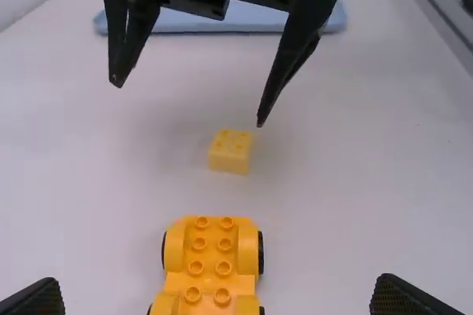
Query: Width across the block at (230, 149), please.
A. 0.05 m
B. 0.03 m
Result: B. 0.03 m
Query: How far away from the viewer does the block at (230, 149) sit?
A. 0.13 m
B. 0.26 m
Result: B. 0.26 m
